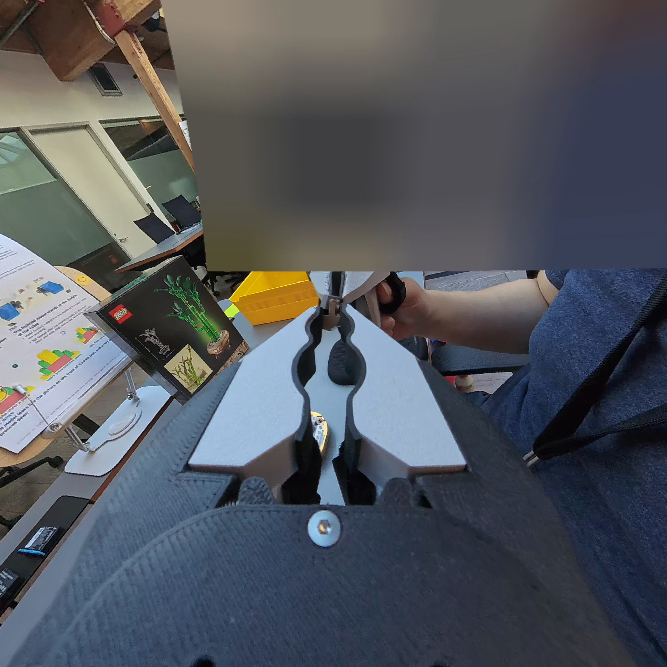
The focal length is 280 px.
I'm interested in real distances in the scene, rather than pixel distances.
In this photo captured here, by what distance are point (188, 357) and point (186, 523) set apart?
59.3cm

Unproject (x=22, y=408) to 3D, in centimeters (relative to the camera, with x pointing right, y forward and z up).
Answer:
(-50.3, 45.2, -12.2)

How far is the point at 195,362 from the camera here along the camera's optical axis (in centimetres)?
59.2

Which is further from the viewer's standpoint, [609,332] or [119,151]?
[119,151]

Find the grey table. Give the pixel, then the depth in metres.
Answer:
(326, 393), 0.499 metres

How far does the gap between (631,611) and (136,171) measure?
661.6 centimetres

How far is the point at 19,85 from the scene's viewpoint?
3.496 meters

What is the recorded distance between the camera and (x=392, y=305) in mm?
237

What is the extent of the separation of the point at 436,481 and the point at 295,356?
0.057 meters

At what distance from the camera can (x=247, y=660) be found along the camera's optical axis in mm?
37

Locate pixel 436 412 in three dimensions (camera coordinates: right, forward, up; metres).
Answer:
(0.028, 0.077, -0.022)

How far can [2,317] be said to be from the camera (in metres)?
0.476

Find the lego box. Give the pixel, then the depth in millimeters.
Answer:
(169, 324), 548 millimeters

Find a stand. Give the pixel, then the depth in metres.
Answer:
[109, 435], 0.621 metres

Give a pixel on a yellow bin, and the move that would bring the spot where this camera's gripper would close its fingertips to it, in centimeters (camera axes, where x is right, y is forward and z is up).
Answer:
(278, 296), offset (-13.9, 55.2, 8.0)

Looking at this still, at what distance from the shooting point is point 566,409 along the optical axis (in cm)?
22.0

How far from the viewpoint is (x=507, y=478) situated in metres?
0.061

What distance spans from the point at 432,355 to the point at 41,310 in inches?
29.34

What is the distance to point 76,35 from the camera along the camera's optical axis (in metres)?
3.550

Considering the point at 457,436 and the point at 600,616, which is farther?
the point at 457,436

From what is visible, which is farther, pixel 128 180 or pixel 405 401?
pixel 128 180
